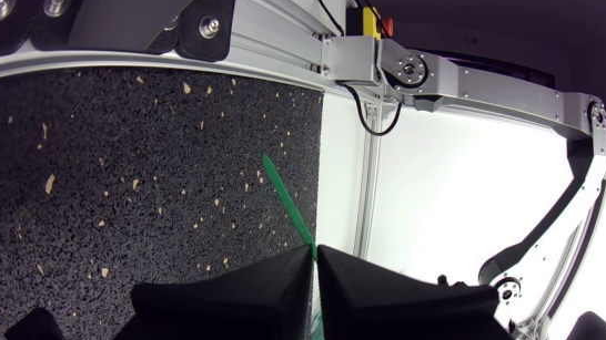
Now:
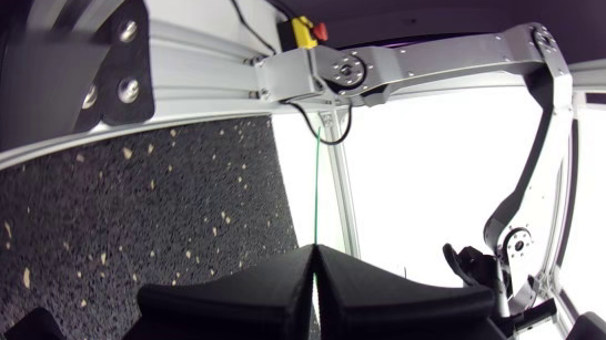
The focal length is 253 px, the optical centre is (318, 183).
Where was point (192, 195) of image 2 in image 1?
[236, 146]
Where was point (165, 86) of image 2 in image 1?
[240, 35]
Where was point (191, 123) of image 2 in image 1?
[252, 77]
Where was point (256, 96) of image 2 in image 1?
[317, 70]
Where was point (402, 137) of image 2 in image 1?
[438, 149]
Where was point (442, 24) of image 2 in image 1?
[501, 51]
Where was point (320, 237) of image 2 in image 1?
[336, 222]
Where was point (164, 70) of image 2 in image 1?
[242, 19]
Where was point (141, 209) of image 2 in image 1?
[185, 146]
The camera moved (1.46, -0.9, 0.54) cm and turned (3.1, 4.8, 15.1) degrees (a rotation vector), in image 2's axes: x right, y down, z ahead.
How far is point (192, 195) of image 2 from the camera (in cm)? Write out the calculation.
Match in image 1: (236, 146)
Lens distortion: too large to triangulate
Depth by eye ≈ 19.0 cm
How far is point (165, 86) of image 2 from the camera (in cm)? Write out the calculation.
Match in image 1: (240, 35)
Lens distortion: too large to triangulate
Depth by eye ≈ 14.2 cm
